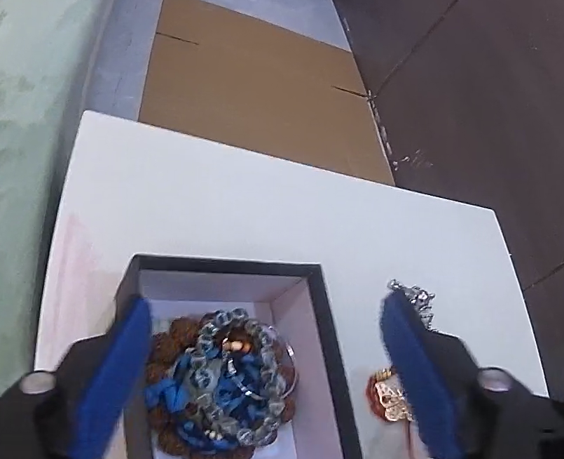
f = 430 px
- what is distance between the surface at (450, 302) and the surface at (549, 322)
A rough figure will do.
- Approximately 50 cm.
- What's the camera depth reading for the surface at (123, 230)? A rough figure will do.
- Approximately 26 cm.
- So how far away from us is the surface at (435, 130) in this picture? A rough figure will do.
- Approximately 105 cm.
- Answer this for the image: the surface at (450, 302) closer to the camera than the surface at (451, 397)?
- No.
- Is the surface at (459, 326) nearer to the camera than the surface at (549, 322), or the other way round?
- The surface at (459, 326).
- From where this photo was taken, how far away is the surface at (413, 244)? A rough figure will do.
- Approximately 38 cm.
